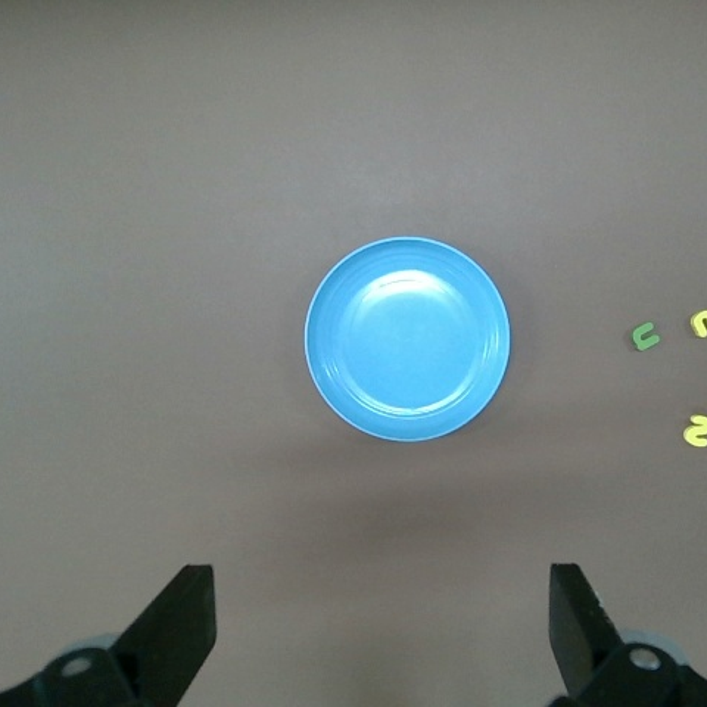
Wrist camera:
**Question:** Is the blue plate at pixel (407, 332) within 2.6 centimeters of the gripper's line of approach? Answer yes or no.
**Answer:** No.

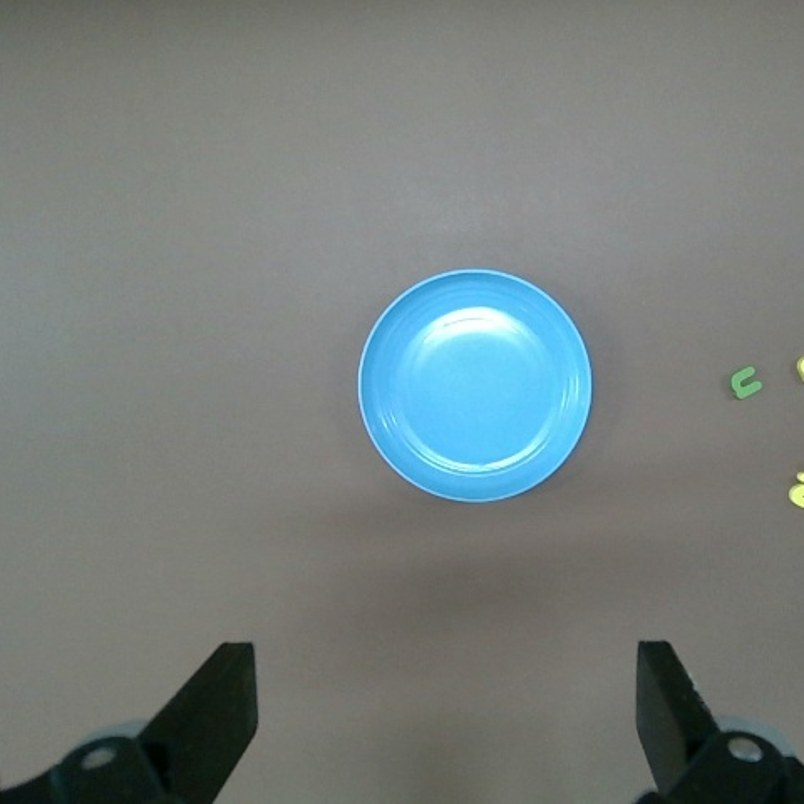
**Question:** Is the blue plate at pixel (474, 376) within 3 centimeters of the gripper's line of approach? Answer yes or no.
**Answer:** No.

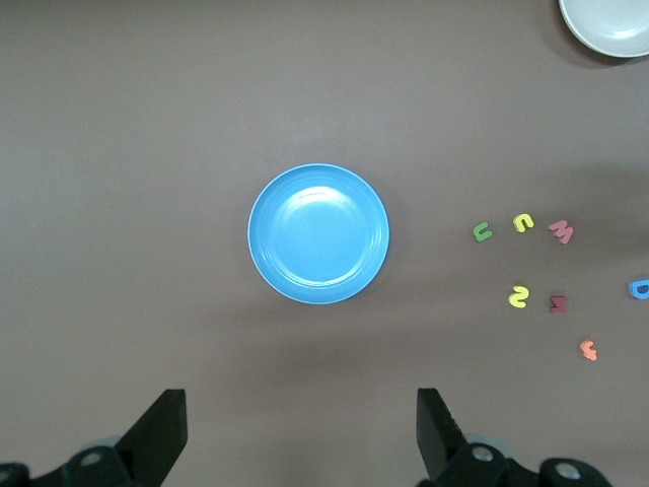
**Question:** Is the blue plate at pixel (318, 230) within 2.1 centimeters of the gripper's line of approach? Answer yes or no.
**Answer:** No.

